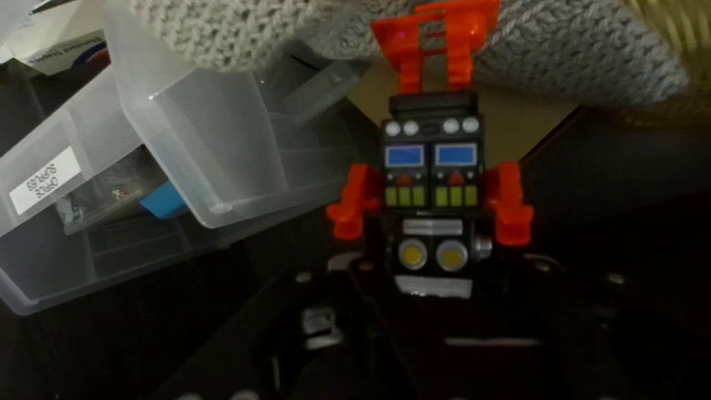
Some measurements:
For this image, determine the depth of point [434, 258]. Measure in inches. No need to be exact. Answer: 5 inches.
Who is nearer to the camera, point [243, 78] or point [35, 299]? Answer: Point [243, 78].
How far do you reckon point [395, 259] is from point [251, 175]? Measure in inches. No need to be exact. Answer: 5 inches.
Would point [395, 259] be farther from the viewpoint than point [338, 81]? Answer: No.
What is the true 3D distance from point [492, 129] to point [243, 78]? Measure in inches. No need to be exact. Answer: 6 inches.
